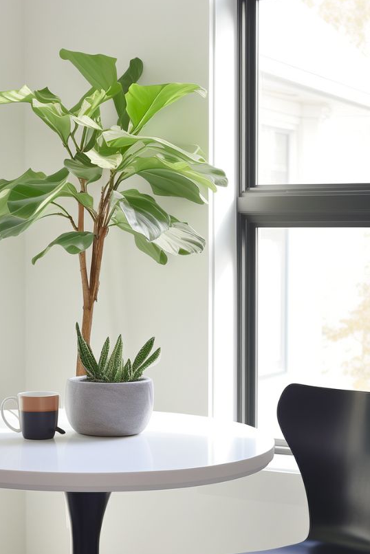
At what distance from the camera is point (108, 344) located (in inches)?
106

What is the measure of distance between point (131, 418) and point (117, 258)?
0.94 metres

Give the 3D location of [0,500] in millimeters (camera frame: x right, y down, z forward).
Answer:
(-590, 714, 3526)

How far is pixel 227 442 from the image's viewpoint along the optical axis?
2542 millimetres

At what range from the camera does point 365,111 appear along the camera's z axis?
3324 millimetres

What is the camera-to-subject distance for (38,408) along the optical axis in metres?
2.59

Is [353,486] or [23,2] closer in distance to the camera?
[353,486]

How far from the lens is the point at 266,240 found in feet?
11.4

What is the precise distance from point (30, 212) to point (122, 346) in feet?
1.87

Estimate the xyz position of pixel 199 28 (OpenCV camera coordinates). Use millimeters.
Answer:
(43, -760, 3325)

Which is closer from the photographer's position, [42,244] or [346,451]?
[346,451]

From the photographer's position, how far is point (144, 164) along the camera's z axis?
10.1ft

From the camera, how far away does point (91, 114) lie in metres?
3.18

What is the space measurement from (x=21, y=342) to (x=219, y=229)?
79 cm

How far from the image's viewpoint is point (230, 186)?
3.44 m

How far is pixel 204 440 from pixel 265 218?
1.06 m

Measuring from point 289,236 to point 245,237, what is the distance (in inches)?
5.6

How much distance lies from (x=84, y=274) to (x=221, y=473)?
1.08m

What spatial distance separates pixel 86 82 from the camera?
11.5 feet

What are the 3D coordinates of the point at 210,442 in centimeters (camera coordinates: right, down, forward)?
(6, 38, 255)

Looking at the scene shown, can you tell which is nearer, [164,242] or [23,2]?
[164,242]
